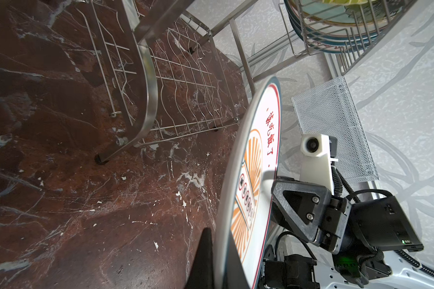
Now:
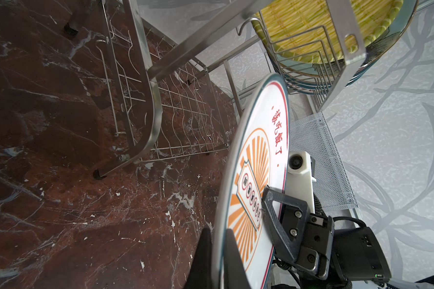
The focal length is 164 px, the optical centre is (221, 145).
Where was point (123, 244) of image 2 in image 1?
[134, 228]
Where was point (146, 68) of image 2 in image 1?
[132, 29]
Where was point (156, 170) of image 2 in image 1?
[162, 150]
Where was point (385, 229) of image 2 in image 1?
[406, 200]
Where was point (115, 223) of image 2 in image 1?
[124, 207]
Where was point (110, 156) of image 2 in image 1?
[111, 139]
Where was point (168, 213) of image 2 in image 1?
[178, 194]
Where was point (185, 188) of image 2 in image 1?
[194, 167]
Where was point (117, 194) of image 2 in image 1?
[123, 178]
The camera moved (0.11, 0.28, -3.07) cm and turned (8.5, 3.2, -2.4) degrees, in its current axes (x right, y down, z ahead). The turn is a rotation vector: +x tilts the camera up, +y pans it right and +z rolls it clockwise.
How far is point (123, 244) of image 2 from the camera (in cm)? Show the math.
Match in image 1: (134, 228)
Lens distortion: small, but non-square pixels can throw off triangulation
Depth ≈ 24.9 cm
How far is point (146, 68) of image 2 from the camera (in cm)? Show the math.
Match in image 1: (132, 29)
Lens distortion: small, but non-square pixels can throw off triangulation
Depth ≈ 18.2 cm
